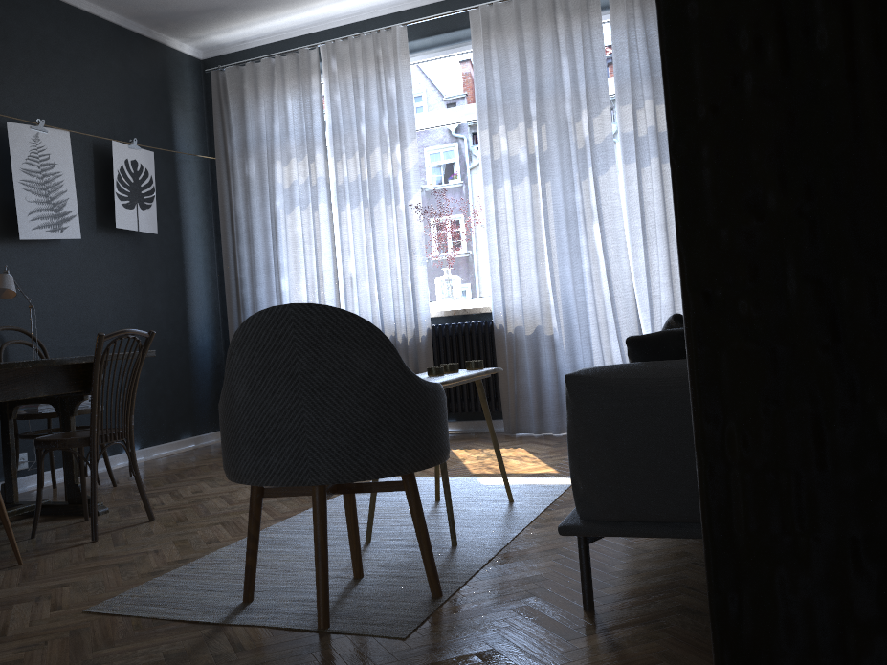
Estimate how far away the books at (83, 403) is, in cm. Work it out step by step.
Endpoints: (21, 405), (90, 402)
Real span ~ 36.4 cm
Span in pixels = sqrt((90 - 21)**2 + (405 - 402)**2) = 69 px
Focal length ~ 850 px
Distance = focal length * real span / span in pixels = 850 * 36.4 / 69 = 448.4 cm
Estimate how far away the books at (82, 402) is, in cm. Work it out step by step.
Endpoints: (23, 405), (90, 397)
Real span ~ 35.7 cm
Span in pixels = sqrt((90 - 23)**2 + (405 - 397)**2) = 67 px
Distance = focal length * real span / span in pixels = 850 * 35.7 / 67 = 452.9 cm
